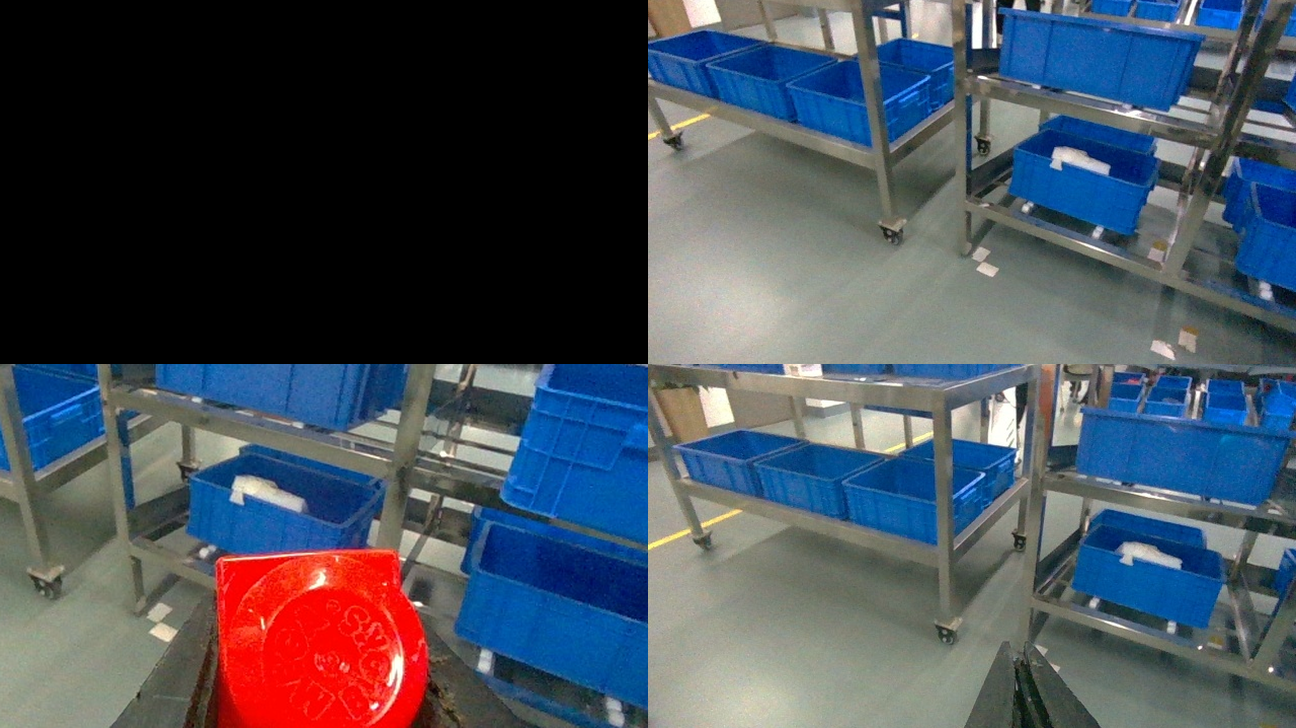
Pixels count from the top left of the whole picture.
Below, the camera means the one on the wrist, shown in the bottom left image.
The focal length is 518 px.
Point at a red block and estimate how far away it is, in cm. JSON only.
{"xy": [322, 656], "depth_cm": 7.0}
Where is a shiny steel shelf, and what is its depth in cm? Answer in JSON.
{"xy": [258, 424], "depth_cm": 96.9}
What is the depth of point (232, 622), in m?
0.075
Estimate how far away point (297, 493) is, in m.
1.495
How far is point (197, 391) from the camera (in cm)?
107.8
